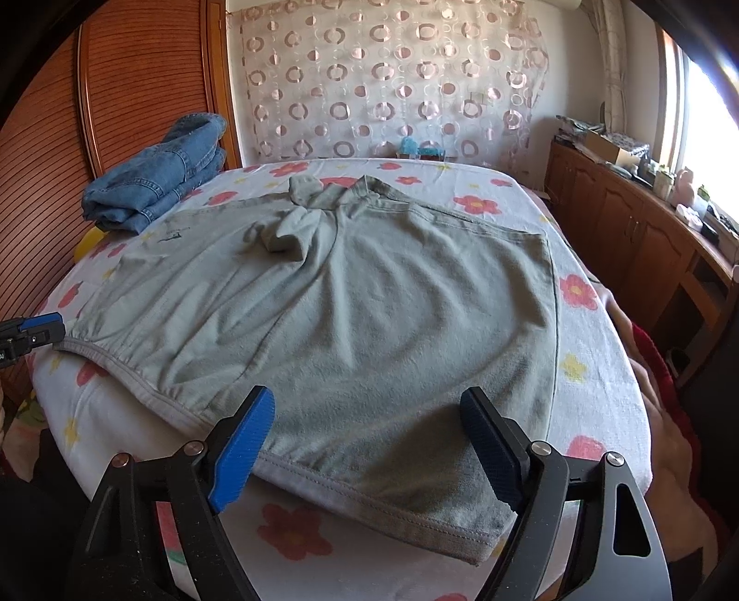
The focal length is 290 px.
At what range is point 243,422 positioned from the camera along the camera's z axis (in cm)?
8.1

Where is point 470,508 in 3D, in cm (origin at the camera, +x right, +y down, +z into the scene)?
(3.1, 5.4, 7.2)

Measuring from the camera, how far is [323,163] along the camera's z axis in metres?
0.334

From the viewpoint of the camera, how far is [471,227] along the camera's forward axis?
186mm

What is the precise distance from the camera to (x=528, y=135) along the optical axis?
5.639ft

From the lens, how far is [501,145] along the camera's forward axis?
6.019ft

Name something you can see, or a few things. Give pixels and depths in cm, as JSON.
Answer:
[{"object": "pants", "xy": [370, 301], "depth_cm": 13.7}]

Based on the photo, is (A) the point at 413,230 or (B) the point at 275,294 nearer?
(B) the point at 275,294

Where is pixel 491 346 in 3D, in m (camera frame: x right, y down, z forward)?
(0.053, 0.010, 0.117)

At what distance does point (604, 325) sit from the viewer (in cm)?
12.6

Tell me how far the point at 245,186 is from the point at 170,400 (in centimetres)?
27.6

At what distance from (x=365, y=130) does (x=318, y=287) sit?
7.680ft

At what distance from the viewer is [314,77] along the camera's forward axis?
5.557 feet

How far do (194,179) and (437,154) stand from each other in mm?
2079

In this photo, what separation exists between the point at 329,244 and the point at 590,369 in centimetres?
15.6

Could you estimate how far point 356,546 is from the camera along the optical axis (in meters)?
0.076

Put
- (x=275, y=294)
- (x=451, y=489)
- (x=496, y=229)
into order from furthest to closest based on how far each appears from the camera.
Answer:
(x=496, y=229) > (x=275, y=294) > (x=451, y=489)

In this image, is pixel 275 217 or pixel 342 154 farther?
pixel 342 154
